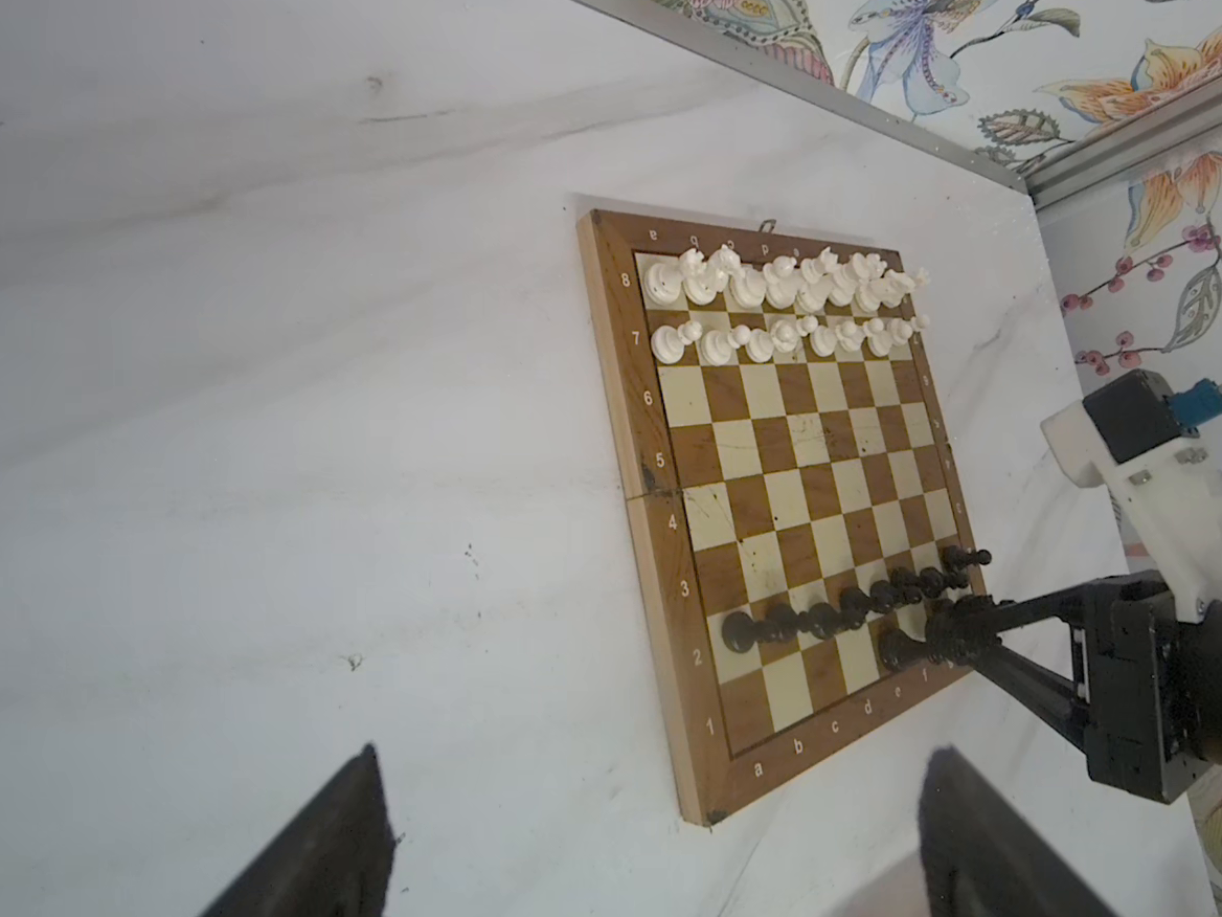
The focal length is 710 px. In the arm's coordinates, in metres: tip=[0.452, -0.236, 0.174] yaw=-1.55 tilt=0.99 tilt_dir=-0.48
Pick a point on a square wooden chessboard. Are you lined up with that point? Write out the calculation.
Square wooden chessboard: at (789, 461)
Going straight down, the gripper lands at: (333, 733)
Error right in the picture ≈ 0.191 m
Error up in the picture ≈ 0.107 m
Picture right, in the arm's axes = (cos(yaw), sin(yaw)) = (cos(-1.55), sin(-1.55)) = (0.021, -1.000)
Picture up, in the arm's axes = (-sin(yaw), cos(yaw)) = (1.000, 0.021)
Move = error right * picture right + error up * picture up = 0.191 * (0.021, -1.000) + 0.107 * (1.000, 0.021) = (0.111, -0.189) m
New position = tip + move = (0.452, -0.236) + (0.111, -0.189) = (0.563, -0.425) m
Distance to move = sqrt(0.111^2 + (-0.189)^2) = 0.219 m
Lined up (within 0.02 m)? 0.219 >= 0.02, so no
